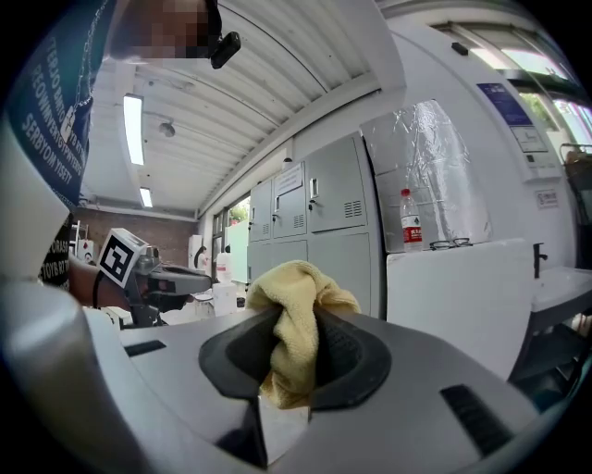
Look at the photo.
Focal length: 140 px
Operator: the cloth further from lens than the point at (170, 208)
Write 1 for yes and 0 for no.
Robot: 0
